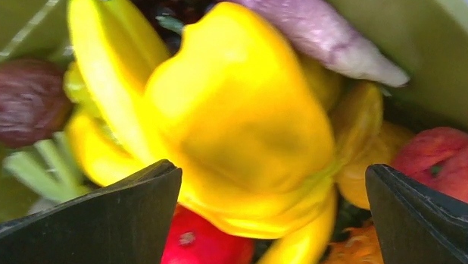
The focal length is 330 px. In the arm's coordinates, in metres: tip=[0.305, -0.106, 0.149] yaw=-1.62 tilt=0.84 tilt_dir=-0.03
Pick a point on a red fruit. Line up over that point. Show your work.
Red fruit: at (452, 162)
Where the gripper would land: (271, 167)
Gap right in the picture ≈ 0.087 m
Gap up in the picture ≈ 0.002 m
Picture right, in the arm's axes = (cos(yaw), sin(yaw)) = (cos(-1.62), sin(-1.62)) = (-0.049, -0.999)
Picture up, in the arm's axes = (-sin(yaw), cos(yaw)) = (0.999, -0.049)
Move = gap right × picture right + gap up × picture up = 0.087 × (-0.049, -0.999) + 0.002 × (0.999, -0.049) = (-0.002, -0.087) m
Goal = tip + move = (0.305, -0.106) + (-0.002, -0.087) = (0.303, -0.193) m
Distance to move = √((-0.002)² + (-0.087)²) = 0.087 m
Already lined up (within 0.02 m)? 0.087 ≥ 0.02, so no
